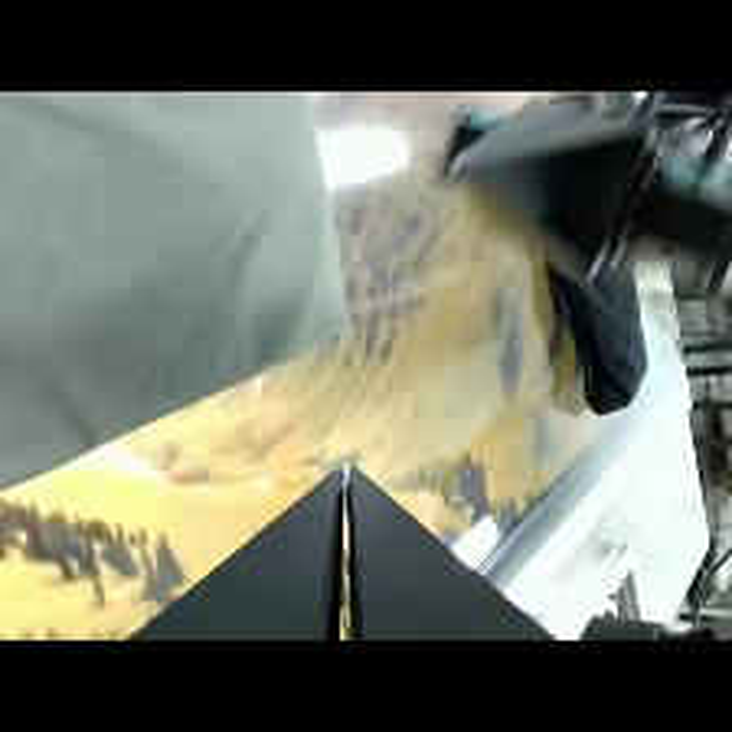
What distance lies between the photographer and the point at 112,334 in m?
0.401

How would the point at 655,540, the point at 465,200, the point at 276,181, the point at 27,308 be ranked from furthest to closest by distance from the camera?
the point at 655,540
the point at 465,200
the point at 276,181
the point at 27,308

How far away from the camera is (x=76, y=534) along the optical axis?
38.4 centimetres

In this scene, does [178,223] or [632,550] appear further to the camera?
[632,550]

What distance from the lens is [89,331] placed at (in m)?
0.391

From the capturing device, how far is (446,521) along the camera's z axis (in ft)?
2.140

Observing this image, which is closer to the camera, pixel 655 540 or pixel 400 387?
pixel 400 387

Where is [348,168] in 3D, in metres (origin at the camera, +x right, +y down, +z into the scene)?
(0.005, -0.152, 0.566)

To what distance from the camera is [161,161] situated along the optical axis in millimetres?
430

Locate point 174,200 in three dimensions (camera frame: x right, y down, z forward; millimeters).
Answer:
(-92, -99, 436)

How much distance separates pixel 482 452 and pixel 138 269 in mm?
392

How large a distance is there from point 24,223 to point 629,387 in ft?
2.309

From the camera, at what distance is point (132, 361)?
410 millimetres

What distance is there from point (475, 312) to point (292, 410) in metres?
0.259

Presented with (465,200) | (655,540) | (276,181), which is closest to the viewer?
(276,181)

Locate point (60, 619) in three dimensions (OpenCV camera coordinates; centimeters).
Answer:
(-13.5, 11.5, 37.6)

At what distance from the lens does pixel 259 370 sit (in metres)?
0.487

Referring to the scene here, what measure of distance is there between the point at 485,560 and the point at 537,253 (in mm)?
321

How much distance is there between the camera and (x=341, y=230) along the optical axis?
557mm

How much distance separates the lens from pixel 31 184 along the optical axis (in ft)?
1.207

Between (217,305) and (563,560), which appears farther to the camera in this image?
(563,560)

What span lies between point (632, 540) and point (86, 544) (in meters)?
0.784

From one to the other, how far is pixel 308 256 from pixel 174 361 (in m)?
0.137
